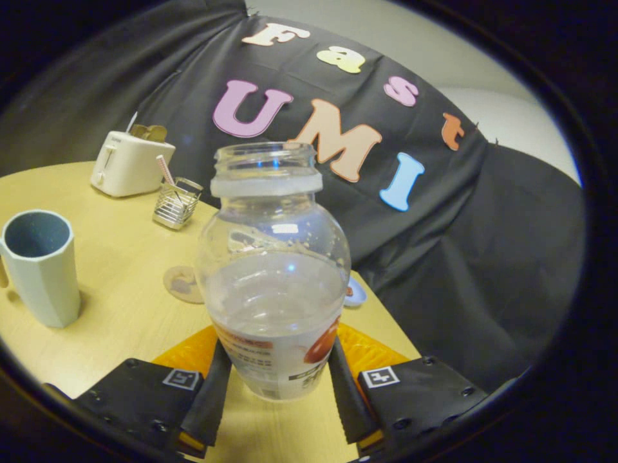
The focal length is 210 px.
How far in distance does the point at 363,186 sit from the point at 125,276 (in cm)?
86.8

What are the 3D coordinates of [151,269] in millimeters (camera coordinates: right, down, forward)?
(-208, 57, 221)

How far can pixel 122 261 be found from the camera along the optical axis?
7.72 inches

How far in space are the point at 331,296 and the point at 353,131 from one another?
90.6 cm

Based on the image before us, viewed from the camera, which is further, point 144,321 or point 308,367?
point 144,321

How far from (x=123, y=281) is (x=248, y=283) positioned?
0.223 metres

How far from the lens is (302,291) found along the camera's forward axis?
0.073 meters

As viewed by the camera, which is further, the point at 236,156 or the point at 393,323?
the point at 393,323

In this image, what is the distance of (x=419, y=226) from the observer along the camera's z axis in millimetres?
907

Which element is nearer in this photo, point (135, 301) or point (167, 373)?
point (167, 373)

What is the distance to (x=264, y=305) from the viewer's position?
69 mm

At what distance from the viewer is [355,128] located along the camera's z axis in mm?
796

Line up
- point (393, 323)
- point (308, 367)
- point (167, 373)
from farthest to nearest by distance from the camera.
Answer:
point (393, 323)
point (308, 367)
point (167, 373)

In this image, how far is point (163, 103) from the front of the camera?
2.015ft

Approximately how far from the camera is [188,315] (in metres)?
0.191

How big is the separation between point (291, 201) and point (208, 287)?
0.049 meters

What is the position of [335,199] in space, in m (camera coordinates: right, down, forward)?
(0.108, -0.149, 0.854)

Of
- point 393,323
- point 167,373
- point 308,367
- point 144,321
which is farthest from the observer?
point 393,323

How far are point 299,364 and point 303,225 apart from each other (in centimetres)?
7.4

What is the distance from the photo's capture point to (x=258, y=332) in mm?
69

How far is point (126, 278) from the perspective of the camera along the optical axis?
177 mm

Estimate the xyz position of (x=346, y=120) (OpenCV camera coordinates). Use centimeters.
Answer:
(17.3, -54.4, 78.1)

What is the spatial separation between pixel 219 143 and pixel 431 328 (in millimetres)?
1277
